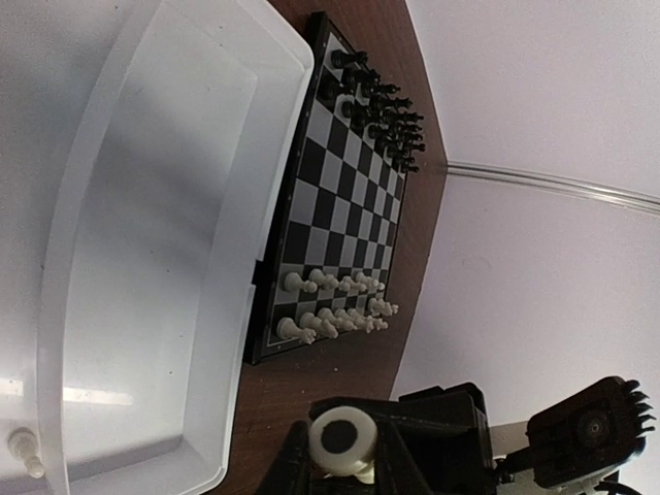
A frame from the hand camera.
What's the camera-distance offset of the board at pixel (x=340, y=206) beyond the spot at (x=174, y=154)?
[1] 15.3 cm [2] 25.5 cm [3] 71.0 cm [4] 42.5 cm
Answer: 1
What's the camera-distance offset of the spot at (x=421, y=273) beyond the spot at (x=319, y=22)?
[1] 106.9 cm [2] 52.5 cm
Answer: 2
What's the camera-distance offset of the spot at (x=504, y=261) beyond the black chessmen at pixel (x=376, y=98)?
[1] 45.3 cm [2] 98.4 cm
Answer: 1
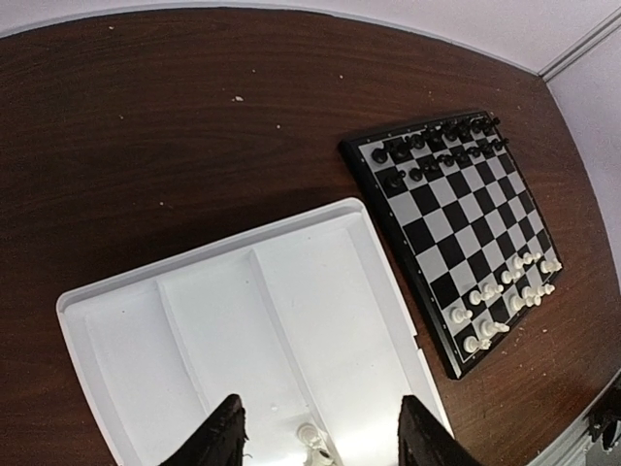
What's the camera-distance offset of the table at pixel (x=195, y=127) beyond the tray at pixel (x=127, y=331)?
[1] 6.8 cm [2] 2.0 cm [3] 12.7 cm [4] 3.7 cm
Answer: 1
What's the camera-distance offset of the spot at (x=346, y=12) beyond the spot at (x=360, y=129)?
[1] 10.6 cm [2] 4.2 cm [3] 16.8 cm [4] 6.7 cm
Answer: 4
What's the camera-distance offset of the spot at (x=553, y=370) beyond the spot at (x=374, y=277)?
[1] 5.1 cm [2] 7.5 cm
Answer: 2
